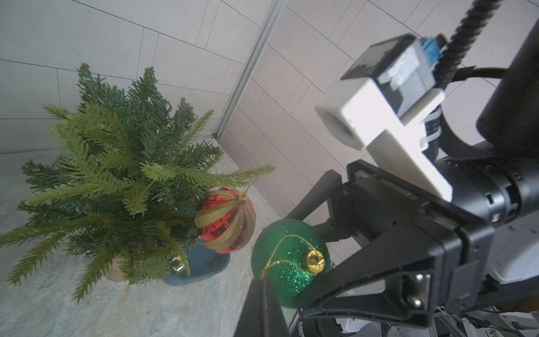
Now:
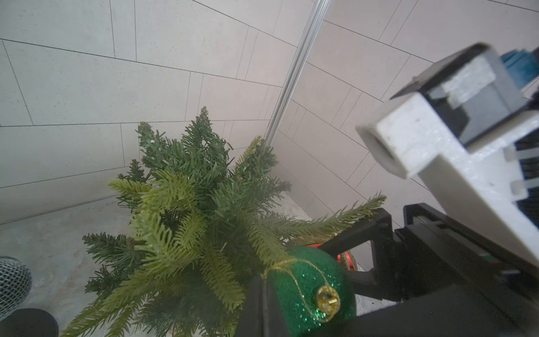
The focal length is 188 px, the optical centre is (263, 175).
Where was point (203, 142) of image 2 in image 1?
[149, 99]
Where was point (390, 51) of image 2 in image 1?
[336, 50]
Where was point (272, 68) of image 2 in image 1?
[234, 43]
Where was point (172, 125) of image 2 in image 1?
[120, 81]
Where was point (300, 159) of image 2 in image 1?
[255, 138]
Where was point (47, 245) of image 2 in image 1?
out of view
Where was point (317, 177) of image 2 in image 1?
[268, 156]
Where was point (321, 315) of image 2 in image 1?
moved
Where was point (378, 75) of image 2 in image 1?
[325, 70]
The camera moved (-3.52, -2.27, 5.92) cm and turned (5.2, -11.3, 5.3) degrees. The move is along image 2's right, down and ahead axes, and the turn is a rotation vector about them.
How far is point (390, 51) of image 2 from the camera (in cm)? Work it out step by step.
In image 1: (336, 50)
Lens distortion: small, but non-square pixels can throw off triangulation
Depth ~ 52.7 cm
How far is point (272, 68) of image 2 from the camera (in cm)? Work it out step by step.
In image 1: (234, 43)
Lens distortion: small, but non-square pixels can throw off triangulation
Depth ~ 64.0 cm
